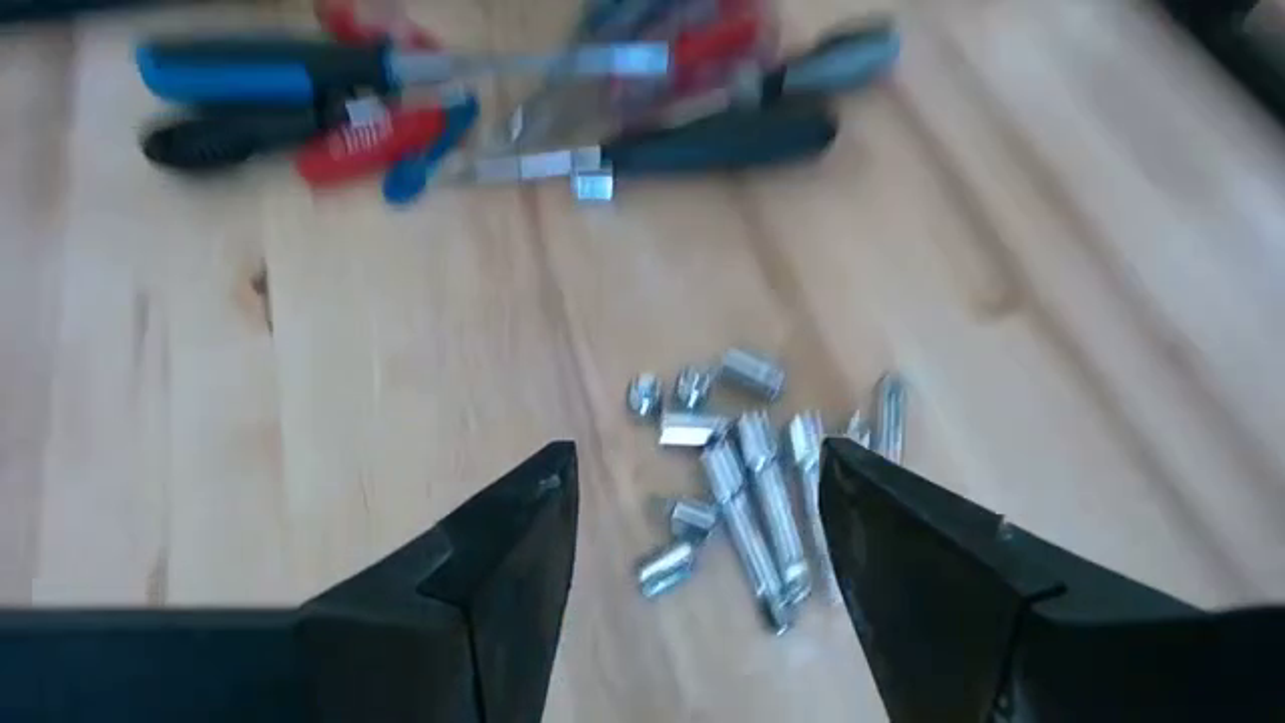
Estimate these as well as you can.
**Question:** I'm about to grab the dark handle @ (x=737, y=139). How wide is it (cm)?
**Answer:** 2.6 cm.

